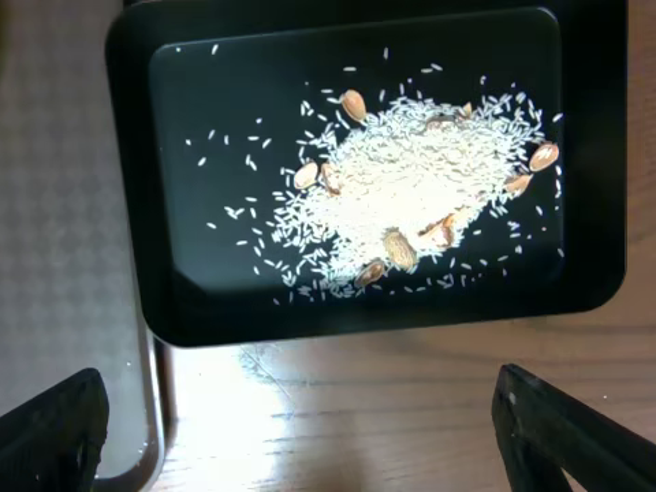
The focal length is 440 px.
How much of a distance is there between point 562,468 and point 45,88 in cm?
30.6

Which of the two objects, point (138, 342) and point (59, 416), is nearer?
point (59, 416)

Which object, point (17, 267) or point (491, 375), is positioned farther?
point (491, 375)

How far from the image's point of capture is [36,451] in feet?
0.234

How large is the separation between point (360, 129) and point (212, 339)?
0.505ft

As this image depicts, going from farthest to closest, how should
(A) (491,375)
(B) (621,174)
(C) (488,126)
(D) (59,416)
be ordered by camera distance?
(A) (491,375) > (C) (488,126) > (B) (621,174) > (D) (59,416)

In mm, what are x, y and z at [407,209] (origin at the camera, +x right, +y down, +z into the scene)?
(48, -22, 277)

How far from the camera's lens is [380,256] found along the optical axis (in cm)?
28.4

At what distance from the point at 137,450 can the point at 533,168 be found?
0.317m

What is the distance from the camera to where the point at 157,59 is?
25.8 centimetres

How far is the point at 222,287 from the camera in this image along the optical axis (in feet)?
0.923

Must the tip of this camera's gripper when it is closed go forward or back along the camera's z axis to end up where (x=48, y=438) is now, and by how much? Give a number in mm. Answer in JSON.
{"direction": "back", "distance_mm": 20}

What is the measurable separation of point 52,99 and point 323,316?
214 mm

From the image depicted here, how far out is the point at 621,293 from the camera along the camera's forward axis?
1.006ft

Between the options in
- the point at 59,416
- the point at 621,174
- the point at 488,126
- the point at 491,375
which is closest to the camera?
the point at 59,416

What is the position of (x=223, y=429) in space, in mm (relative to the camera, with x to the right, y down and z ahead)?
(-72, 126, 298)

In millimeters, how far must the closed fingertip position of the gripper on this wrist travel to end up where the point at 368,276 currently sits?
195

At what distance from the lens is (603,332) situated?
0.310 m

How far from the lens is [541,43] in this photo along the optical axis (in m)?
0.275

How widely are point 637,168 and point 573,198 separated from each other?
5.0 centimetres

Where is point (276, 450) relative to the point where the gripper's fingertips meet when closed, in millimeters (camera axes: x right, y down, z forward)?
(-27, 106, 208)

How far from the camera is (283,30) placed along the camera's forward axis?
261 mm

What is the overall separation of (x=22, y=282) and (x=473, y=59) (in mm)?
315

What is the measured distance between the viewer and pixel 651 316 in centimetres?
31.1

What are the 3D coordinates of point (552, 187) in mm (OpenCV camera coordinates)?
(140, -36, 288)

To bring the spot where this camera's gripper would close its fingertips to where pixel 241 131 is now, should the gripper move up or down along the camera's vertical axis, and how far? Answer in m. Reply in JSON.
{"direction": "up", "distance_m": 0.104}

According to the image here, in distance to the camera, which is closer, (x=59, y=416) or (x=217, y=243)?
(x=59, y=416)
